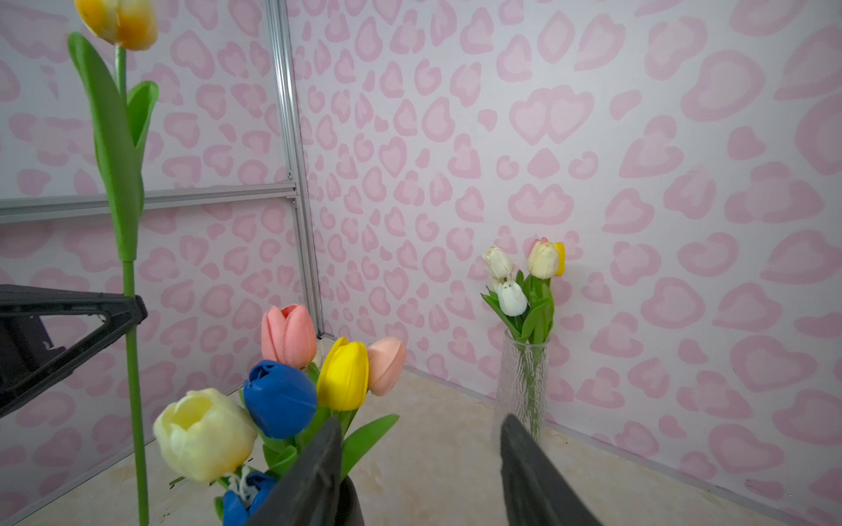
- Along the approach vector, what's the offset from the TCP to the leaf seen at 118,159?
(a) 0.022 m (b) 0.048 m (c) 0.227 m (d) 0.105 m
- d
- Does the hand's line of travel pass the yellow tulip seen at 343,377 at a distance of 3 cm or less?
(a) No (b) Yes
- a
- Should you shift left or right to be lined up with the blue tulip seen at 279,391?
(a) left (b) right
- a
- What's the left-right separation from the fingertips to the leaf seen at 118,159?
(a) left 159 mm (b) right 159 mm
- a
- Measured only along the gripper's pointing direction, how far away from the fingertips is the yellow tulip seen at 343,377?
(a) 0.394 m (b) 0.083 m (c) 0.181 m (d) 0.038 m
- b
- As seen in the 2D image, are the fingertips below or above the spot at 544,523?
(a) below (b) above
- b
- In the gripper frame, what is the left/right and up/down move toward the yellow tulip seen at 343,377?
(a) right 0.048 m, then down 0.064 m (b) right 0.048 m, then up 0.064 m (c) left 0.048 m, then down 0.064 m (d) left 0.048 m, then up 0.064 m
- c
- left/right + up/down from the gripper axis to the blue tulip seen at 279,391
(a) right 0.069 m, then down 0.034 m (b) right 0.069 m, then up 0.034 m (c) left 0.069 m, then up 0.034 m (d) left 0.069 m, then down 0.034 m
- d
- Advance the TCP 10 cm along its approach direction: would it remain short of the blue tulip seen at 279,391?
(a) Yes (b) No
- b
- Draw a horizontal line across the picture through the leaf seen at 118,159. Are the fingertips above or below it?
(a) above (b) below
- b
